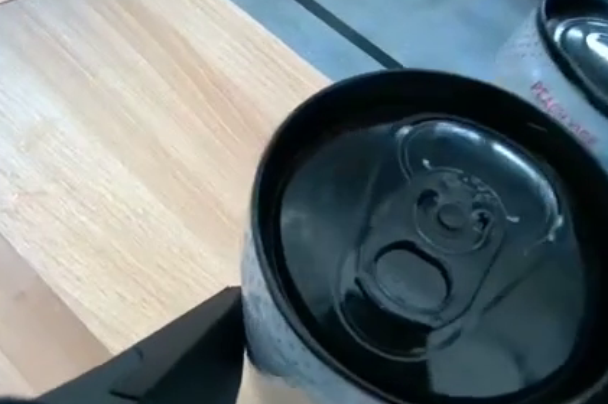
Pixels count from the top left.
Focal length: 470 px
- To get the tool pointing straight at the can lid at 449,261, which way do I go and by how much in inches? Return JSON. Count right and down as positive.
- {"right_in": 0.3, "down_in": -1.0}
- depth from camera for the can lid at 449,261
Answer in inches. Return JSON.
- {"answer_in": 3.0}
